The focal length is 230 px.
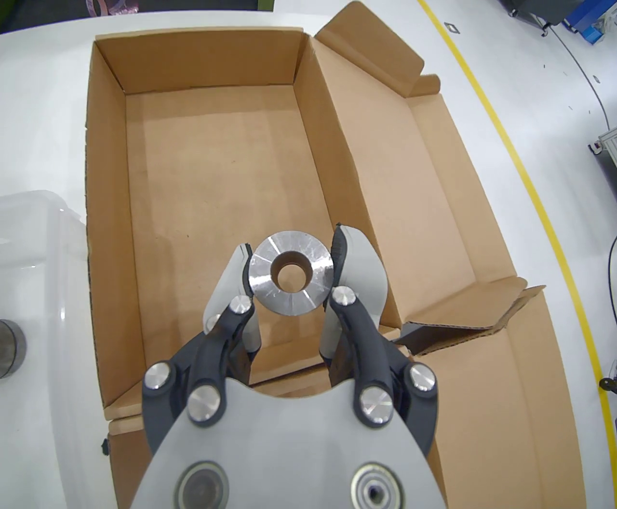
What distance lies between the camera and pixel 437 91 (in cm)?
36.0

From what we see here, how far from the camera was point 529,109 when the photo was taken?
1.496m

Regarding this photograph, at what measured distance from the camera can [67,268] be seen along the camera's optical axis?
0.418ft

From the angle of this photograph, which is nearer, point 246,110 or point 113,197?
point 113,197

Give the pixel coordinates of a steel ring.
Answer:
(262,273)

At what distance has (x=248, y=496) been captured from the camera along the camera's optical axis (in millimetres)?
42

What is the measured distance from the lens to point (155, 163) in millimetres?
241

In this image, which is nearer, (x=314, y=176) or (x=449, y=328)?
(x=449, y=328)

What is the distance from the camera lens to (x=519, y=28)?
6.197 ft

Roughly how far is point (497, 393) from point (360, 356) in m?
0.277

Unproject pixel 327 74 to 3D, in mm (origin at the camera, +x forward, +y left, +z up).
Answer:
(231, -27, 177)

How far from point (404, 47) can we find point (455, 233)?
0.835ft

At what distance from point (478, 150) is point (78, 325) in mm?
1689

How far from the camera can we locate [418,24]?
1431 mm

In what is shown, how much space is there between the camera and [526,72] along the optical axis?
165.2cm

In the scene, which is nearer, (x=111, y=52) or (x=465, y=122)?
(x=111, y=52)

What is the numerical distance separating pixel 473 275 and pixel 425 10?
7.356ft

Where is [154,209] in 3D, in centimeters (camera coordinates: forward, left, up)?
(23.0, 14.7, 3.6)
